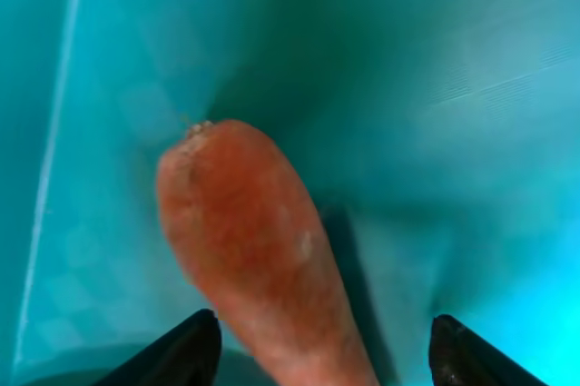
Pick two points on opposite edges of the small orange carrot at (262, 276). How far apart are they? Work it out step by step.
Real size ≈ 2.6 cm
Opposite edges: (211, 303), (328, 244)
Size in the image = √((328 - 211)² + (303 - 244)²) = 131 px
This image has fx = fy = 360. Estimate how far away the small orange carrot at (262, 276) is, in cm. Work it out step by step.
Distance = focal length · real size / size in the image = 360 · 2.6 / 131 = 7.1 cm
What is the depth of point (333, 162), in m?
0.084
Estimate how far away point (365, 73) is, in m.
0.076
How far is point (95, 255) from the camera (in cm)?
9.8
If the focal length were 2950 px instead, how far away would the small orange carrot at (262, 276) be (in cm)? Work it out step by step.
Distance = focal length · real size / size in the image = 2950 · 2.6 / 131 = 58.5 cm
